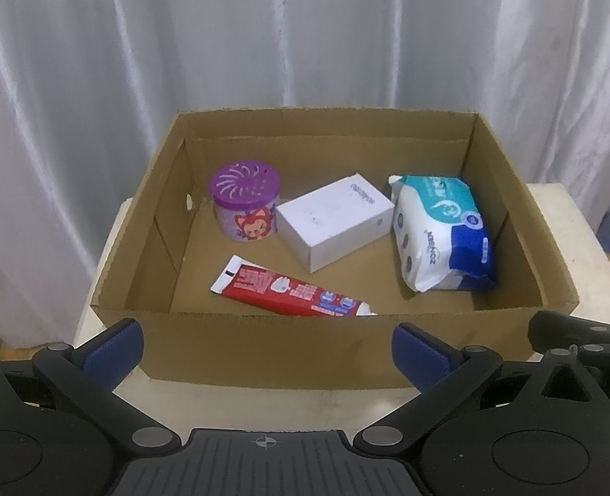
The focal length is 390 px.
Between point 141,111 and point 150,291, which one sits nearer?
point 150,291

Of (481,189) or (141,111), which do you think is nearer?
(481,189)

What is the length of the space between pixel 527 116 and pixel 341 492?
2.069 ft

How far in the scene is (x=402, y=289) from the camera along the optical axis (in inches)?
13.48

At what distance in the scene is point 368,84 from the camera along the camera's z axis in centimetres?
49.6

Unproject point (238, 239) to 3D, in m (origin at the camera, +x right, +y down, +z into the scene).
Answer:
(-0.066, -0.008, 0.380)

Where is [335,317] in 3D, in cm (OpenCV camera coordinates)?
(1.6, 3.7, 20.1)

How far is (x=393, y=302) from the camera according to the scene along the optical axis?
336mm

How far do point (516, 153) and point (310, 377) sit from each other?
20.61 inches

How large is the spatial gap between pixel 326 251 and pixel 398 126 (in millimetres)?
138

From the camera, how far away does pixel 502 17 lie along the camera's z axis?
15.84 inches

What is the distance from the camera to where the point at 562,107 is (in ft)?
1.895

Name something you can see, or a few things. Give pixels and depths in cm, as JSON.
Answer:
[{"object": "cardboard box", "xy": [266, 348], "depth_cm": 22.7}, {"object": "air freshener", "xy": [247, 201], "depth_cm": 35.0}]

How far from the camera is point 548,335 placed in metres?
0.121

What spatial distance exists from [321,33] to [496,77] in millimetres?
255

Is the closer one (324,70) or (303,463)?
(303,463)

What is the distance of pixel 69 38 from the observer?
0.373 meters

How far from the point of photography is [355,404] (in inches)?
10.67
